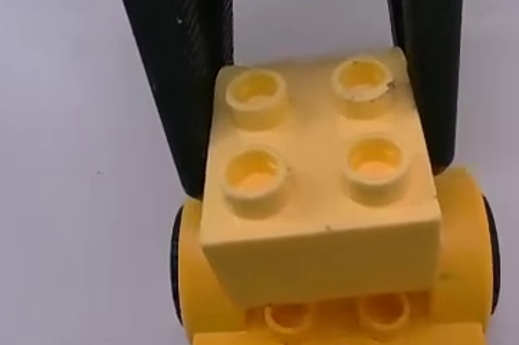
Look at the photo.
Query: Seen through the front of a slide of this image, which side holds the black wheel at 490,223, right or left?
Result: right
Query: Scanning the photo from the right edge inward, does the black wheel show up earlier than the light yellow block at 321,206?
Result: yes
